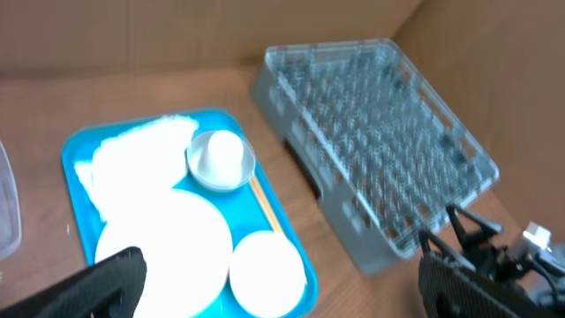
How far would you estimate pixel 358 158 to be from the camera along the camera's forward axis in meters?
0.652

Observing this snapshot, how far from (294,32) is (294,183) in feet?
1.235

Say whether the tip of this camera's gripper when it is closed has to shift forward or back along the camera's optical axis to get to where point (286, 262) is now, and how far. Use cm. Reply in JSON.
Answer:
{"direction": "forward", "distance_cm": 37.0}

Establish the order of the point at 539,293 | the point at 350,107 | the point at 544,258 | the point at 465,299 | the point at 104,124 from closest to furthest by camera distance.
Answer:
1. the point at 465,299
2. the point at 544,258
3. the point at 539,293
4. the point at 104,124
5. the point at 350,107

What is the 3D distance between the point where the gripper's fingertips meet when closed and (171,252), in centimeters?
38.9

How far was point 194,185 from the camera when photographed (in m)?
0.504

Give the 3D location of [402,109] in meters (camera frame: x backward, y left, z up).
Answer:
(-0.814, -0.338, 0.145)

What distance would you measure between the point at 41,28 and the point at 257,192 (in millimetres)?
425

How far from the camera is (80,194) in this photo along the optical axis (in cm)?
42.4

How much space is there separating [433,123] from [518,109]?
208 mm

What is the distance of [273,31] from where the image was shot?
666mm

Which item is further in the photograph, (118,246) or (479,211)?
(479,211)

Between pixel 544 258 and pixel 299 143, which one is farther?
pixel 299 143

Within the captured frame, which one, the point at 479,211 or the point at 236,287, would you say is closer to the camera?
the point at 236,287

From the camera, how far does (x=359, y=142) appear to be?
0.678 m

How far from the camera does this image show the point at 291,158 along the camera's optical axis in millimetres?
629

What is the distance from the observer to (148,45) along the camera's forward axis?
54.3cm

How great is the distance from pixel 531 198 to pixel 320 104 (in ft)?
2.155

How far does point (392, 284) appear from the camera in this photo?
0.568 m

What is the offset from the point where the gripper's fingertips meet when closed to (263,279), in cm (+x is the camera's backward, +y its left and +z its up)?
(-35.3, 3.0, -15.3)

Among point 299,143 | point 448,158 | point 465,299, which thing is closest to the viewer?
point 465,299

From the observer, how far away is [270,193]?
54.5 centimetres

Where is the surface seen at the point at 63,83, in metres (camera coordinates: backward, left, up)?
(-0.505, 0.392, 0.136)

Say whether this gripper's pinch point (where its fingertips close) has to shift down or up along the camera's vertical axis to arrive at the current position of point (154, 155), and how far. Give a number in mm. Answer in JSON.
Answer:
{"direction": "up", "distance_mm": 40}

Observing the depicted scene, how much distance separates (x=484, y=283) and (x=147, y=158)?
47.1 cm

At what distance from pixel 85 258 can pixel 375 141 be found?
0.616 m

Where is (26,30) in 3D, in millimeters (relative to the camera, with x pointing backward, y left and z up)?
(-423, 383, 193)
